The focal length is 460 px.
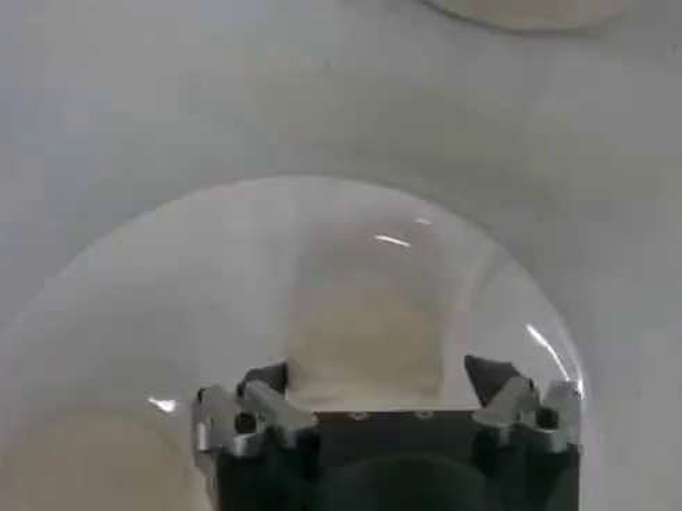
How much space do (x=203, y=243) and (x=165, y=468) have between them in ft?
0.354

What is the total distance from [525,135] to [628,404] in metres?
0.174

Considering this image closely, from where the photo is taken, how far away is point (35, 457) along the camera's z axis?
0.207 meters

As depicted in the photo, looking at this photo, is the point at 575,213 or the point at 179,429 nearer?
the point at 179,429

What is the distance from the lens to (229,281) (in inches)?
8.86

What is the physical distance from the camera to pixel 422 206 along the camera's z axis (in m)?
0.232

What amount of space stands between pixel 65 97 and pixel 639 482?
384 millimetres

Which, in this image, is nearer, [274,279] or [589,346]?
[274,279]

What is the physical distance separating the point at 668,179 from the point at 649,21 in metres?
0.103

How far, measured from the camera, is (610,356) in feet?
0.876

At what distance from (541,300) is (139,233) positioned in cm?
20.7

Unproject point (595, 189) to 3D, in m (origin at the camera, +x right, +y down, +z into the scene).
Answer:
(0.154, -0.040, 0.271)

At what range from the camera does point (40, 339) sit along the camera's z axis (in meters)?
0.205

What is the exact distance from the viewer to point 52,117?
0.750 ft

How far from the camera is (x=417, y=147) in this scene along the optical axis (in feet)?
0.848

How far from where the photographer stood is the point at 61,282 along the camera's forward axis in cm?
20.6

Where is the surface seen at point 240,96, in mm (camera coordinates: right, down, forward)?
(-52, -83, 244)

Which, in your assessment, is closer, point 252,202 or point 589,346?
point 252,202

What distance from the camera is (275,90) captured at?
24.8 cm

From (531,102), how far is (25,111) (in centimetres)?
26.8

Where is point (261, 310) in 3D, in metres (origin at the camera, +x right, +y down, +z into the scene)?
(-0.039, 0.027, 0.229)
